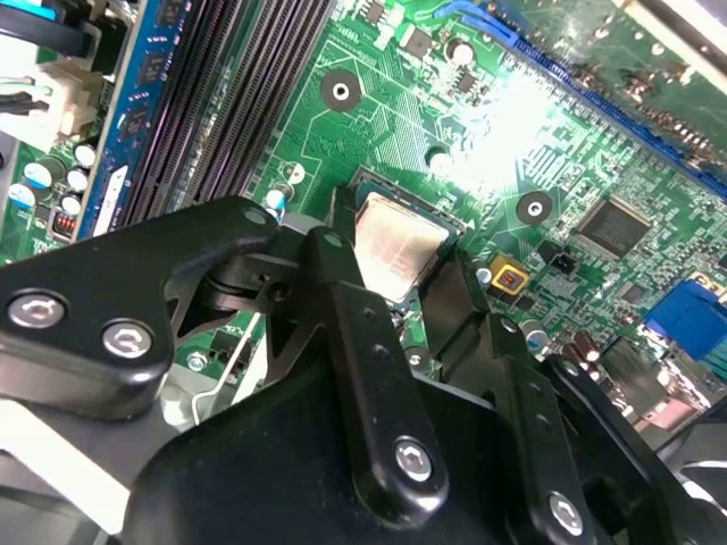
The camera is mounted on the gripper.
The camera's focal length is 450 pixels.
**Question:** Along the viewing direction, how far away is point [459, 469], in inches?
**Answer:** Approx. 2.9 inches.

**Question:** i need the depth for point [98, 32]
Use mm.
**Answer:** Approx. 107 millimeters.

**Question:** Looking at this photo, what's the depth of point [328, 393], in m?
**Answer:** Approx. 0.074 meters.

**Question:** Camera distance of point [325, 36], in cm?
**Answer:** Approx. 12.8 centimeters.

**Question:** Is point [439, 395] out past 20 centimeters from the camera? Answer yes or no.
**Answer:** No.

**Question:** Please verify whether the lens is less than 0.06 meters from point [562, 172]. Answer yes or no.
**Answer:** No.

